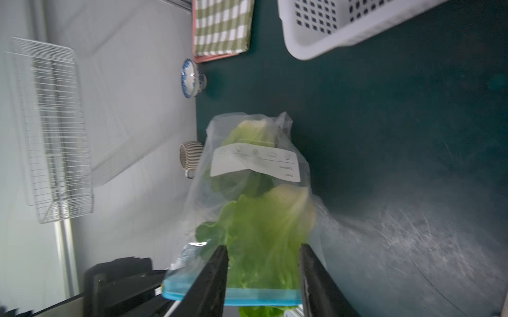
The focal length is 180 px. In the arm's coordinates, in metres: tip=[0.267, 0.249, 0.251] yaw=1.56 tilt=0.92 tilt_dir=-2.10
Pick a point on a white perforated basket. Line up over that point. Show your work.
White perforated basket: at (321, 24)
Spot straight below the gripper: (388, 187)
Offset right in the picture ≈ -0.071 m
Offset up in the picture ≈ 0.213 m
Picture right, in the arm's axes = (cos(yaw), sin(yaw)) = (cos(1.56), sin(1.56)) = (0.011, 1.000)
Picture up, in the arm's axes = (-sin(yaw), cos(yaw)) = (-1.000, 0.011)
Move = offset right × picture right + offset up × picture up = -0.071 × (0.011, 1.000) + 0.213 × (-1.000, 0.011) = (-0.214, -0.069) m
Target = tip + move = (0.267, 0.249) + (-0.214, -0.069) = (0.053, 0.180) m
Distance to move = √((-0.214)² + (-0.069)²) = 0.225 m
Lined up before moving (within 0.02 m)? 0.225 ≥ 0.02, so no
